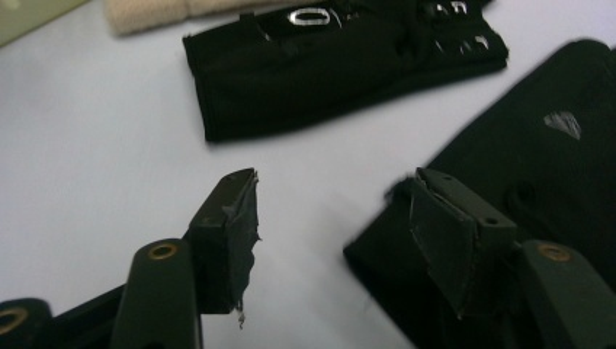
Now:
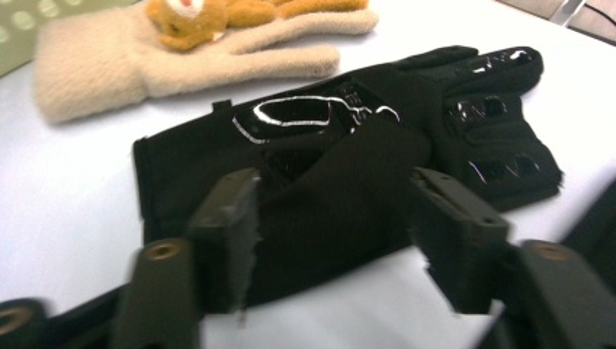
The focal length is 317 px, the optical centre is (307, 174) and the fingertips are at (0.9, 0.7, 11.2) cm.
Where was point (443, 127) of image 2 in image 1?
[416, 19]
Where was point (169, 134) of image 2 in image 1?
[209, 33]
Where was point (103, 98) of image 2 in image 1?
[156, 12]
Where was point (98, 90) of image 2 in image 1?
[153, 5]
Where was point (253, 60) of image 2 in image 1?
out of view
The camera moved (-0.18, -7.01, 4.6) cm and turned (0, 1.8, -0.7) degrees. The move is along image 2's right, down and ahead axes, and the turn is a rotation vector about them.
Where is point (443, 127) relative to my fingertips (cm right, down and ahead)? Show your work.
Match in image 1: (416, 19)
Lens distortion: small
Without the rotation = (416, 19) rotated by (0, -1.8, 0.7) degrees = (407, 22)
Parallax in y = 22 − 127 = -105 px
Pixels from centre = 22 − 174 = -152 px
Depth = (focal length × move down − pixels from centre × move ahead) ÷ parallax = (317 × (-7.01) − (-152) × 4.6) ÷ (-105) = (-2222.17 − (-699.2)) ÷ (-105) = -1522.97 ÷ (-105) = 14.5 cm
Right of the camera = (x − centre x) × depth ÷ focal length = (443 − 307) × 14.5 ÷ 317 = 6.2 cm
Down from the camera = (y − centre y) × depth ÷ focal length = (127 − 174) × 14.5 ÷ 317 = -2.1 cm
From the fingertips = (right, down, depth) − fingertips = (6.2, -2.1, 14.5) − (0.9, 0.7, 11.2) = (5.3, -2.8, 3.3) cm
Would closing now pinch that exact spot? no
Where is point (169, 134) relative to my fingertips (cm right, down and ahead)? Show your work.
Match in image 1: (209, 33)
Lens distortion: small
Without the rotation = (209, 33) rotated by (0, -1.8, 0.7) degrees = (200, 30)
Parallax in y = 30 − 134 = -104 px
Pixels from centre = 30 − 174 = -144 px
Depth = (focal length × move down − pixels from centre × move ahead) ÷ parallax = (317 × (-7.01) − (-144) × 4.6) ÷ (-104) = (-2222.17 − (-662.4)) ÷ (-104) = -1559.77 ÷ (-104) = 15.0 cm
Right of the camera = (x − centre x) × depth ÷ focal length = (169 − 307) × 15.0 ÷ 317 = -6.5 cm
Down from the camera = (y − centre y) × depth ÷ focal length = (134 − 174) × 15.0 ÷ 317 = -1.9 cm
From the fingertips = (right, down, depth) − fingertips = (-6.5, -1.9, 15.0) − (0.9, 0.7, 11.2) = (-7.4, -2.6, 3.8) cm
Would closing now pinch that exact spot? no
